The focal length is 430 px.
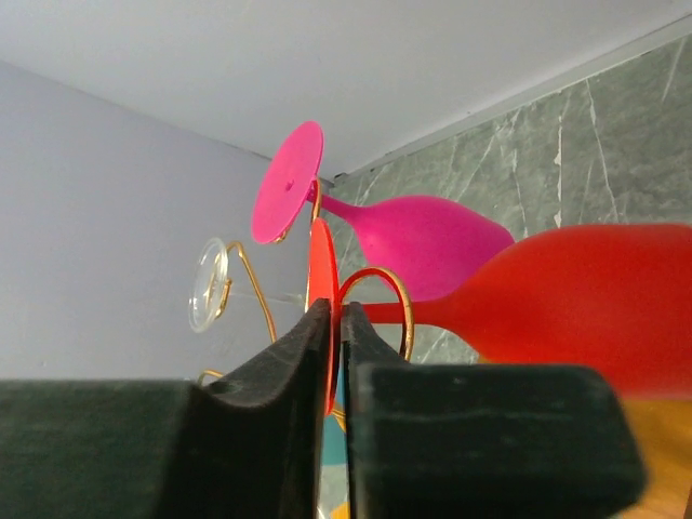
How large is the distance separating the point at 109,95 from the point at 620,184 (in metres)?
0.731

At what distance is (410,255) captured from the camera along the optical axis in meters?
0.262

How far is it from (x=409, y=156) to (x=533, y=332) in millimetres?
581

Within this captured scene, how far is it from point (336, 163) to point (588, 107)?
0.476 metres

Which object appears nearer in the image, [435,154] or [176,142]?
[435,154]

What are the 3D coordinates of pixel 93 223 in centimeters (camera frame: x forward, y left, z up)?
(66.0, 40.8, 5.2)

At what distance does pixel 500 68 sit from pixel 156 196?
1.870ft

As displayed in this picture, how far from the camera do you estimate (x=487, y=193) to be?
0.561m

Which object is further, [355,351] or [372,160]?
[372,160]

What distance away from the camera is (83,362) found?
633 mm

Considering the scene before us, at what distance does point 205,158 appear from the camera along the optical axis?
77.9 cm

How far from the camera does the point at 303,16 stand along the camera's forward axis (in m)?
0.481

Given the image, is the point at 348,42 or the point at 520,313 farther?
the point at 348,42

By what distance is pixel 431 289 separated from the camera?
260mm

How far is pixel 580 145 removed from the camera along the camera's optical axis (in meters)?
0.471

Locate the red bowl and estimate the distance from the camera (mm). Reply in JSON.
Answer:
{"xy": [584, 292], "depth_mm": 167}

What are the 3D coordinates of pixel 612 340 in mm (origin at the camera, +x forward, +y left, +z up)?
(165, -101, -33)

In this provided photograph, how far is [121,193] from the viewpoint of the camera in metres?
0.688
